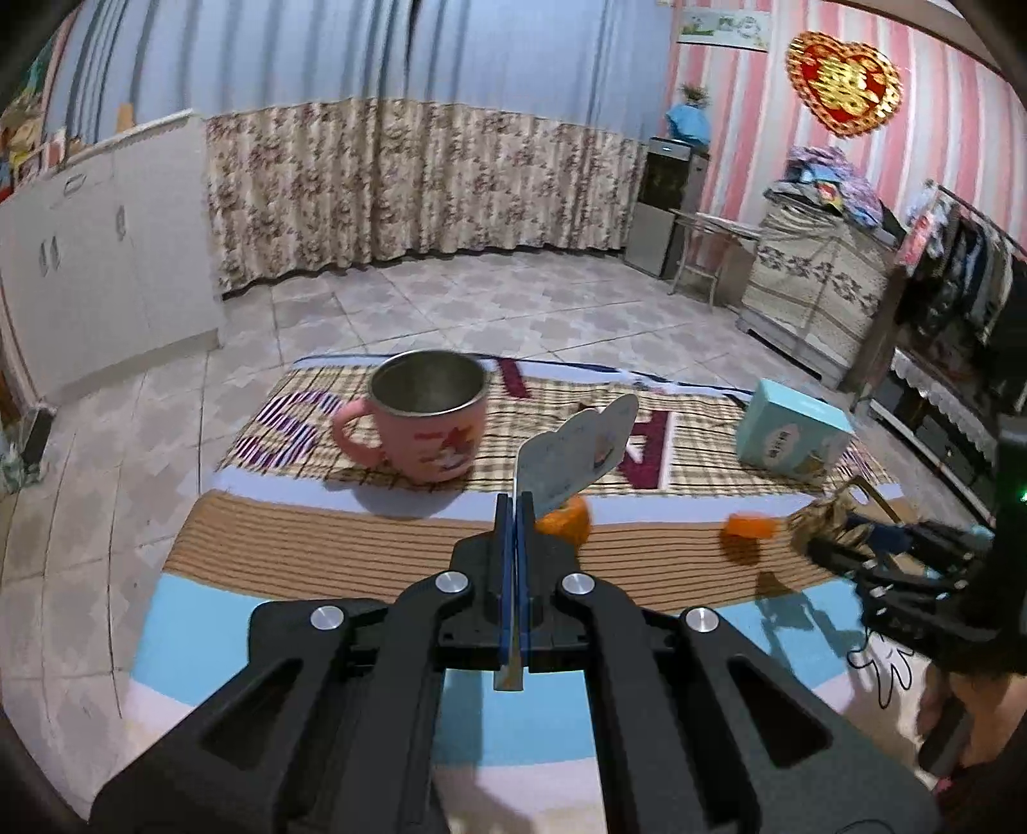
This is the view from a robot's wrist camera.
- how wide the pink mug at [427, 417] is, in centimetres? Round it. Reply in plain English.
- Edge to edge, the pink mug at [427, 417] spans 8 centimetres.
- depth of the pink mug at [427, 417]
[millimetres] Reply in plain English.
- The depth of the pink mug at [427, 417] is 216 millimetres.
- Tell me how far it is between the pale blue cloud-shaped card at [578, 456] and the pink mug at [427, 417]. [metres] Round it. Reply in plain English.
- From the pale blue cloud-shaped card at [578, 456] to the pink mug at [427, 417] it is 0.10 metres.
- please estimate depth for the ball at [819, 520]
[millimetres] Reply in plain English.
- Along the camera's viewing axis, the ball at [819, 520] is 176 millimetres out.
